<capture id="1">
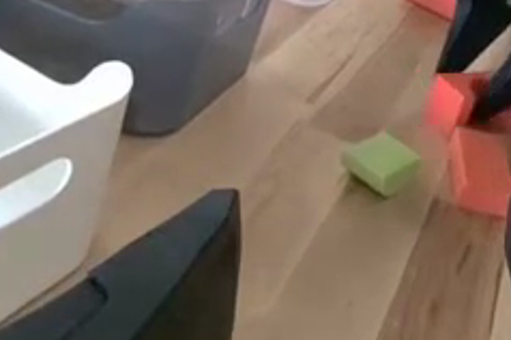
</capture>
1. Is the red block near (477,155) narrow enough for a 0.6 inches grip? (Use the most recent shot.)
No.
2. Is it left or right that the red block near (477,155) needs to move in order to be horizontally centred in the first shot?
Left.
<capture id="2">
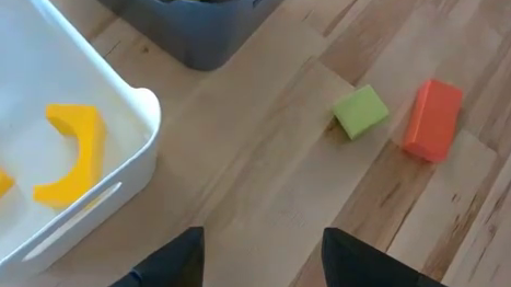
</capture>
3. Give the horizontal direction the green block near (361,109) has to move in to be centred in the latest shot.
Left.
